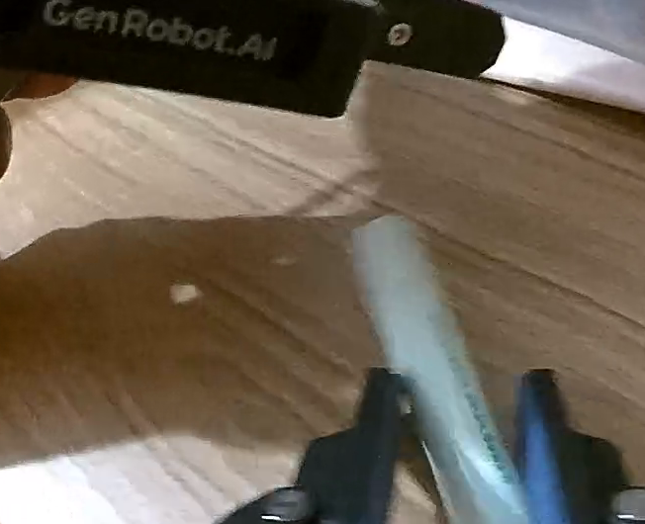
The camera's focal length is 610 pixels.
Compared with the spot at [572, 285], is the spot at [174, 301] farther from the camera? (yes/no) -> yes
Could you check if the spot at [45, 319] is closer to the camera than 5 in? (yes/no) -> no
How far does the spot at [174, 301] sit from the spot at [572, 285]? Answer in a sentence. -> The distance is about 4.2 in.
